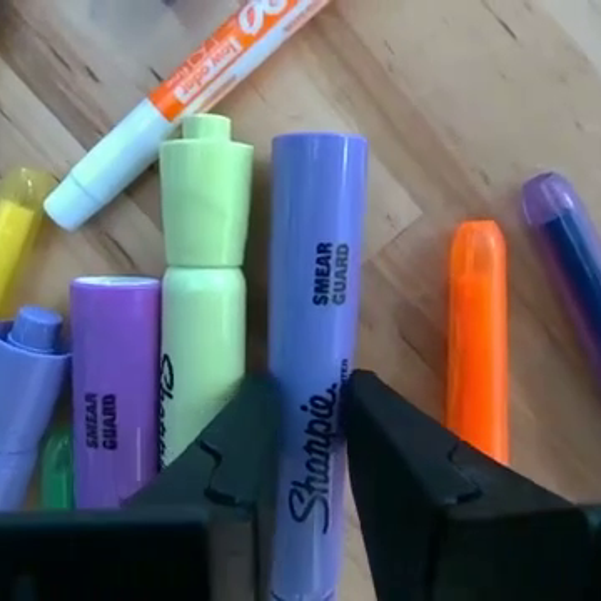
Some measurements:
Question: Is the light-green highlighter seen at (204, 284) lost if only the right half of the frame is kept?
Answer: yes

Question: After releasing the light-green highlighter seen at (204, 284), which way in the camera image should the wrist move to get to the purple highlighter seen at (316, 267), right or left?
Answer: right

